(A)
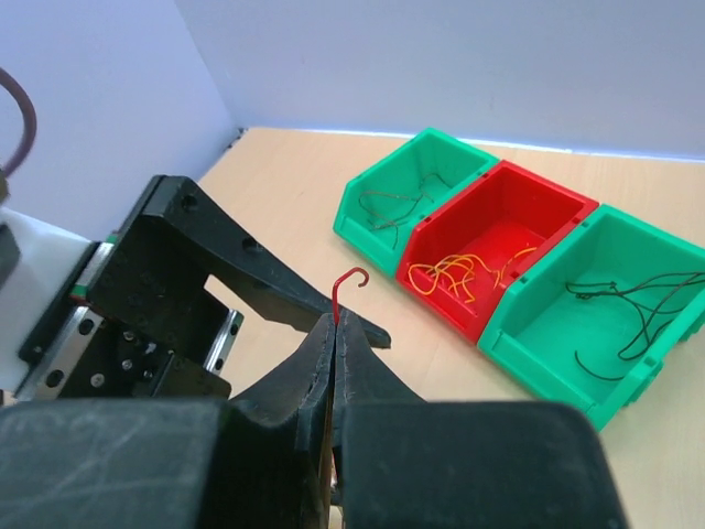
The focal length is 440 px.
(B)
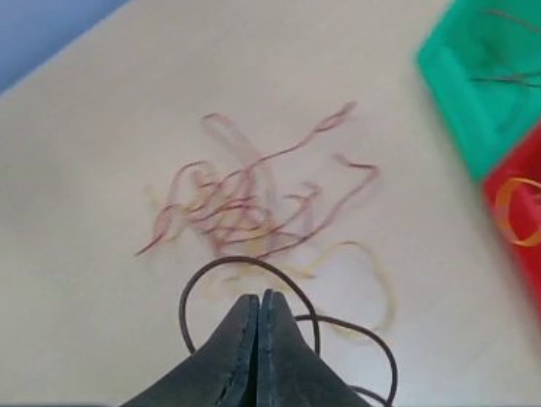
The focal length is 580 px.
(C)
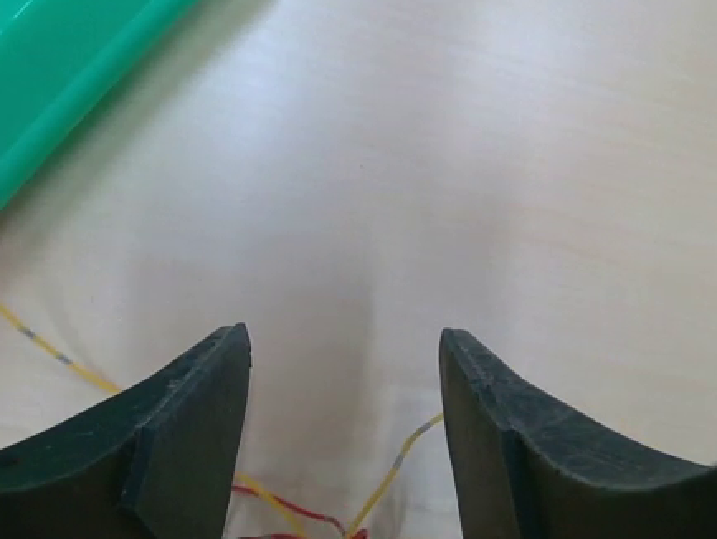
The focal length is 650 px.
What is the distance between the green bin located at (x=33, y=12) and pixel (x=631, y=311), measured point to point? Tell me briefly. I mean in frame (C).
roughly 183mm

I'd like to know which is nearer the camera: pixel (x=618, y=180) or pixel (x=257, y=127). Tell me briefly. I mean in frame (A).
pixel (x=618, y=180)

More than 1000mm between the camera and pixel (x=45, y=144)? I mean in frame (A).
nope

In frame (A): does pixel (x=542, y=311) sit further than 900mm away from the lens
nope

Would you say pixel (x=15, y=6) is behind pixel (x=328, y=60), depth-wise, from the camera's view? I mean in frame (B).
yep

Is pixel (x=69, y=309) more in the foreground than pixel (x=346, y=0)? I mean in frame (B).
yep

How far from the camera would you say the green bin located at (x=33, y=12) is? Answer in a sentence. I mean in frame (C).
It's roughly 137mm from the lens.

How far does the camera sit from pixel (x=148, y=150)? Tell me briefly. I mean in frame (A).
Somewhere near 727mm.

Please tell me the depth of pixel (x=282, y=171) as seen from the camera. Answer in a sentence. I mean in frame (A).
Pixel (x=282, y=171) sits about 726mm away.

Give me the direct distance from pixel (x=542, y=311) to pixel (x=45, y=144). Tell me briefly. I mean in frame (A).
Around 669mm.

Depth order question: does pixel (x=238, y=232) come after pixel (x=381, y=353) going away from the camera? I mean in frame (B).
yep

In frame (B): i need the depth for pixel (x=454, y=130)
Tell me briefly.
Maybe 373mm.

